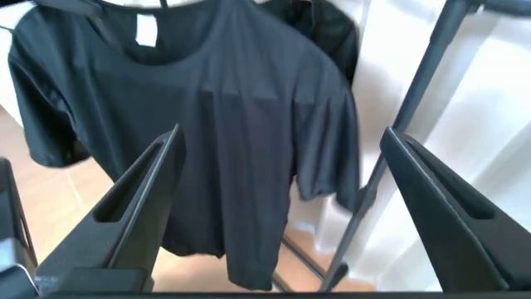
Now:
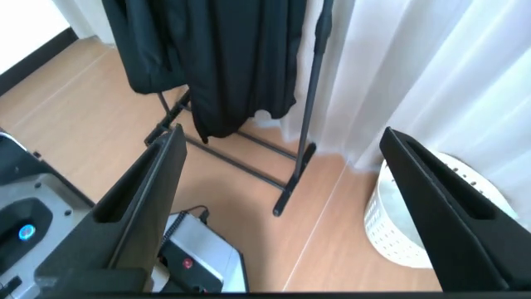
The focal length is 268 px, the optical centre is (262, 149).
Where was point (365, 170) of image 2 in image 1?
out of view
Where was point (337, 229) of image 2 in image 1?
out of view
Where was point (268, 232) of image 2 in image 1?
out of view
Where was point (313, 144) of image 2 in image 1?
[345, 266]
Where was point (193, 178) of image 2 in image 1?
[212, 264]
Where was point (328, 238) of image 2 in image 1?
out of view
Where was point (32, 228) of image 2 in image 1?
out of view
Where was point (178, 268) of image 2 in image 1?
out of view
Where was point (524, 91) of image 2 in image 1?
out of view
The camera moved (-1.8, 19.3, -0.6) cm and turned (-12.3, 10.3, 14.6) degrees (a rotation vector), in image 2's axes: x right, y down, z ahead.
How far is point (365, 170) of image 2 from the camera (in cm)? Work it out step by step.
In image 1: out of view, so can't triangulate
Depth ≈ 125.0 cm
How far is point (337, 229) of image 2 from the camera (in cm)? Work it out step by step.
In image 1: out of view, so can't triangulate
Depth ≈ 112.6 cm
